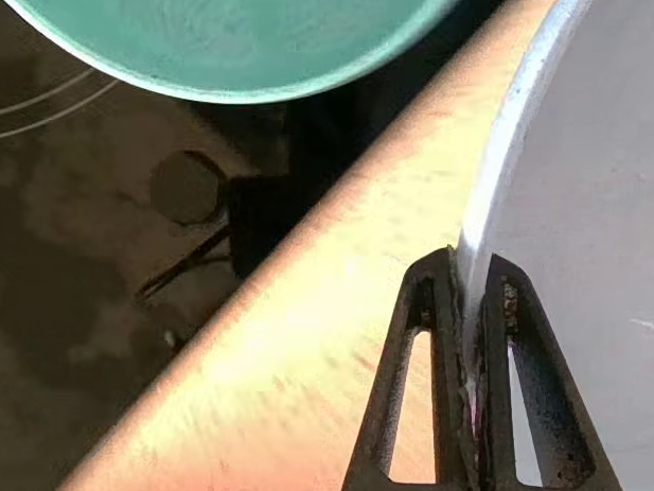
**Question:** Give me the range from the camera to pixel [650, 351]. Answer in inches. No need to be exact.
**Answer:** 8 in.

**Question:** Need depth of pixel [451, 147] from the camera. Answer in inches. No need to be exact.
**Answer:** 9 in.

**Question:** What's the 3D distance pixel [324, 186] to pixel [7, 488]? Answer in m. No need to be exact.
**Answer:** 0.15 m.

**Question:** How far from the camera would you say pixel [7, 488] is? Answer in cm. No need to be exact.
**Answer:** 23 cm.

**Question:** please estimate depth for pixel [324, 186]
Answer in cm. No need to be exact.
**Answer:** 23 cm.

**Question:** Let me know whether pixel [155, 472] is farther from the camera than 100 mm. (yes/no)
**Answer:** Yes.

